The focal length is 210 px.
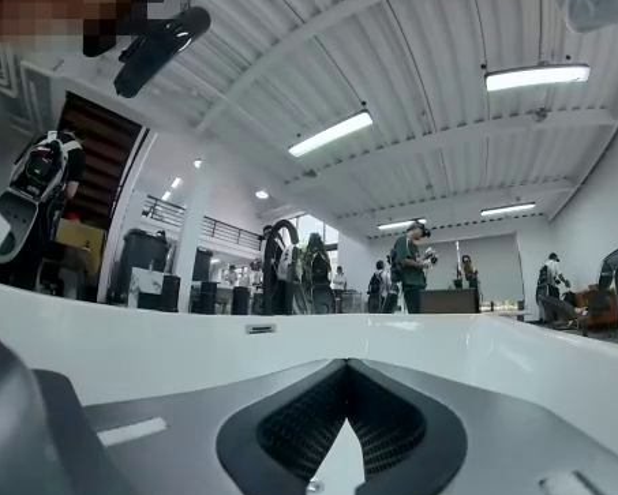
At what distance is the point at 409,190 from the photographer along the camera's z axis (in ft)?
11.751

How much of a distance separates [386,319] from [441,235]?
14.125 feet

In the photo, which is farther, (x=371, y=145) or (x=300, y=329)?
(x=371, y=145)

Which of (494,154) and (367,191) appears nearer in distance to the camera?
(494,154)

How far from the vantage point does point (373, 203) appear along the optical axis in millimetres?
4256

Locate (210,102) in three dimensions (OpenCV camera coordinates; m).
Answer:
(-1.296, -1.795, 2.259)

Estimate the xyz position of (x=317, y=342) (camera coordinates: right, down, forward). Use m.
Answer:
(0.024, 0.375, 0.767)

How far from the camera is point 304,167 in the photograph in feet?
11.185

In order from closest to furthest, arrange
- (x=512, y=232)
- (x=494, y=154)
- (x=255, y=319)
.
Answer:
(x=255, y=319)
(x=494, y=154)
(x=512, y=232)

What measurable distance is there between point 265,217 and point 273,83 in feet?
12.399

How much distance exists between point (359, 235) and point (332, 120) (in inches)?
118.48

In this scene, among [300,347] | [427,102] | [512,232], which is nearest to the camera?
[300,347]

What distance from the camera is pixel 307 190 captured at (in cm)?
401.3

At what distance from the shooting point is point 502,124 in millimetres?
1630

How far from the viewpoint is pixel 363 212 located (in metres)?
4.601

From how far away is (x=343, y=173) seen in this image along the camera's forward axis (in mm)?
3163

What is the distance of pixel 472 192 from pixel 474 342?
12.516 ft

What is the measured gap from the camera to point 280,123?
253.9cm

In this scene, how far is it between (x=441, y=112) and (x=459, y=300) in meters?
2.245

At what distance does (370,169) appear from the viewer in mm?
3216

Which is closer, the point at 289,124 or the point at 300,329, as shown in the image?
the point at 300,329

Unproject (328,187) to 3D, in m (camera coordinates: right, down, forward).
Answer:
(0.345, -1.149, 3.852)

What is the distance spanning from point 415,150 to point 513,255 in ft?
11.499
